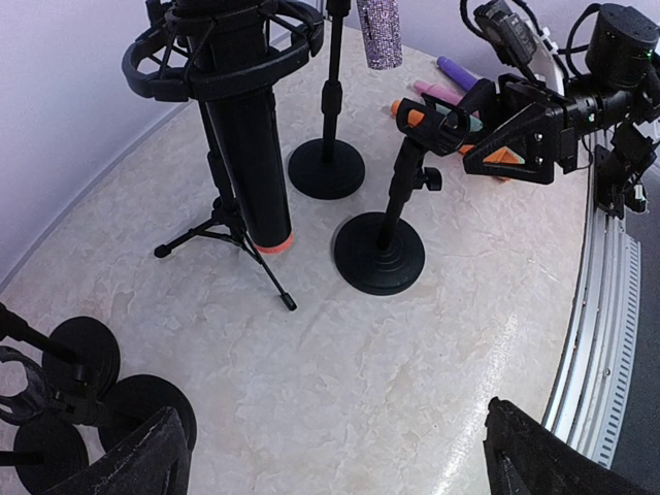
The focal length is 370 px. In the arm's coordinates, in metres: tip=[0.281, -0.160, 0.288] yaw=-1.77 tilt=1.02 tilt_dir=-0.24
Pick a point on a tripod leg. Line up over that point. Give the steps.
Tripod leg: at (285, 296)
Spot straight below the gripper: (319, 446)
Error right in the picture ≈ -0.039 m
Error up in the picture ≈ 0.162 m
Picture right, in the arm's axes = (cos(yaw), sin(yaw)) = (cos(-1.77), sin(-1.77)) = (-0.198, -0.980)
Picture up, in the arm's axes = (-sin(yaw), cos(yaw)) = (0.980, -0.198)
Move = error right * picture right + error up * picture up = -0.039 * (-0.198, -0.980) + 0.162 * (0.980, -0.198) = (0.166, 0.006) m
Goal = tip + move = (0.281, -0.160) + (0.166, 0.006) = (0.447, -0.154) m
Length of the move = sqrt(0.166^2 + 0.006^2) = 0.166 m
Lined up already (within 0.02 m)? 0.166 >= 0.02, so no
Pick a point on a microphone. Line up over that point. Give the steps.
Microphone: at (378, 14)
Spot straight below the gripper: (319, 446)
Error right in the picture ≈ 0.048 m
Error up in the picture ≈ 0.327 m
Picture right, in the arm's axes = (cos(yaw), sin(yaw)) = (cos(-1.77), sin(-1.77)) = (-0.198, -0.980)
Picture up, in the arm's axes = (-sin(yaw), cos(yaw)) = (0.980, -0.198)
Move = error right * picture right + error up * picture up = 0.048 * (-0.198, -0.980) + 0.327 * (0.980, -0.198) = (0.311, -0.112) m
Goal = tip + move = (0.281, -0.160) + (0.311, -0.112) = (0.592, -0.272) m
Length of the move = sqrt(0.311^2 + (-0.112)^2) = 0.331 m
Lined up already (within 0.02 m)? 0.331 >= 0.02, so no
